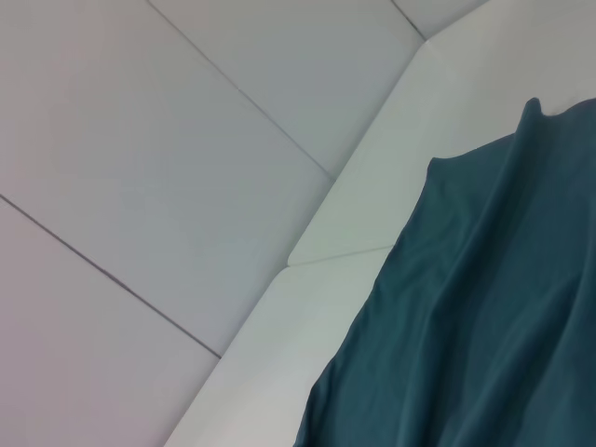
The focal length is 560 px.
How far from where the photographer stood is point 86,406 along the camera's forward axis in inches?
31.38

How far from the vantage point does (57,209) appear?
82.4 centimetres

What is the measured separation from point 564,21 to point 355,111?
1.472 feet

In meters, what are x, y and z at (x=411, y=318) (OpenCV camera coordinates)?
(0.105, 0.089, 0.550)

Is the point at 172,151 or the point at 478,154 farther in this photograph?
the point at 172,151

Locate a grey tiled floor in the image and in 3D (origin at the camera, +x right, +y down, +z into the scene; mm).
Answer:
[141,168], at (-256, -92, 896)

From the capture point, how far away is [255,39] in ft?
3.424

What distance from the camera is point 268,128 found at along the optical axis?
3.359ft

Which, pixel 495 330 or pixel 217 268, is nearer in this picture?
pixel 495 330

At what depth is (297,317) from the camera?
2.527 ft

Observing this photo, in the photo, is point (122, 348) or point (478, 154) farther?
point (122, 348)

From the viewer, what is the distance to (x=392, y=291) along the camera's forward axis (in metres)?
0.608

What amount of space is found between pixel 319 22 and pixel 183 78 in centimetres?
31.8

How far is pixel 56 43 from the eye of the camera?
0.867 m

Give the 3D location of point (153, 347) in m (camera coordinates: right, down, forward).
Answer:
(-0.226, 0.183, 0.854)

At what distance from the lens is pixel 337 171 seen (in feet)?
3.554

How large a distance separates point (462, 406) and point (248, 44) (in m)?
0.802

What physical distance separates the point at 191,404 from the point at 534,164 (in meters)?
0.594

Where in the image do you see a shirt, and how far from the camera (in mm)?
[484, 308], 475 mm
